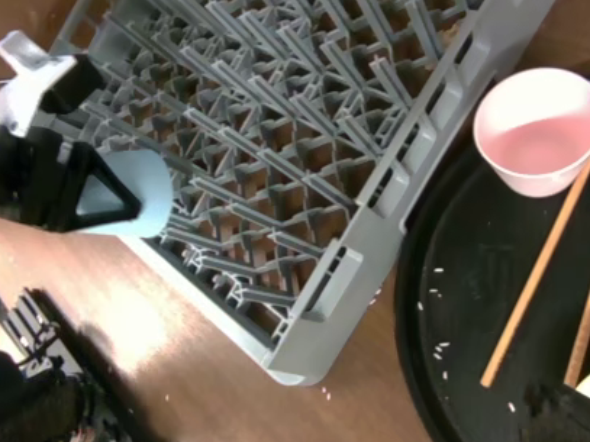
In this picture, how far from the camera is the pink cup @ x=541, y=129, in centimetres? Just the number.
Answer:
32.8
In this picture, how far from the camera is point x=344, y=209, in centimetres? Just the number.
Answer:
43.8
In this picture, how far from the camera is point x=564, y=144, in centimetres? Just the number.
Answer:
31.6
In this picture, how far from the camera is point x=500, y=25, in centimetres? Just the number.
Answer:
36.3
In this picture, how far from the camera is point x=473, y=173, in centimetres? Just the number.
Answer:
40.0
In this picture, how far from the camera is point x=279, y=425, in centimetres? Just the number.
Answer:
43.8
